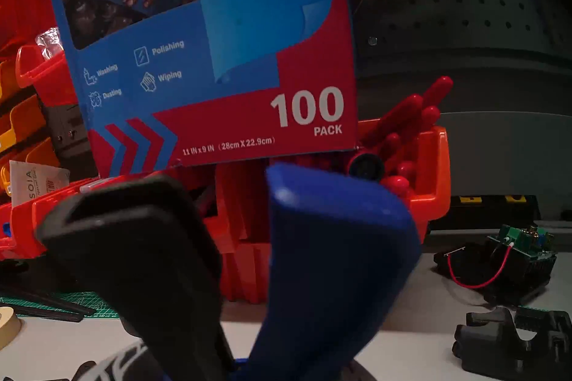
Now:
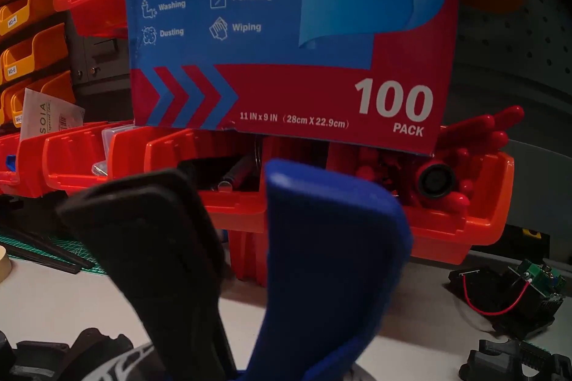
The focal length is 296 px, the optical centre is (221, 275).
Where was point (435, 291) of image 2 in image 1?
[423, 276]
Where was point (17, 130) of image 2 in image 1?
[10, 198]
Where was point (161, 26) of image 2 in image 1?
[103, 89]
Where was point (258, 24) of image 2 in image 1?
[178, 71]
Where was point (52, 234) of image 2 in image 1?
[56, 289]
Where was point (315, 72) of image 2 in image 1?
[234, 101]
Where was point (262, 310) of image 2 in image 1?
[252, 325]
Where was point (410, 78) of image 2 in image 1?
[317, 83]
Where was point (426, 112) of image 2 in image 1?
[339, 110]
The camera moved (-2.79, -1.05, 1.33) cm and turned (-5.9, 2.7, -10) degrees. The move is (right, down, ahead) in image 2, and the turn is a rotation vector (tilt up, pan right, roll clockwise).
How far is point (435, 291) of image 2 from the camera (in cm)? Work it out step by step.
Same point in image 1: (423, 276)
Lens distortion: too large to triangulate
Estimated depth: about 28.7 cm
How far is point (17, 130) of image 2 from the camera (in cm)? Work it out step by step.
Same point in image 1: (10, 198)
Lens distortion: too large to triangulate
Estimated depth: about 45.4 cm
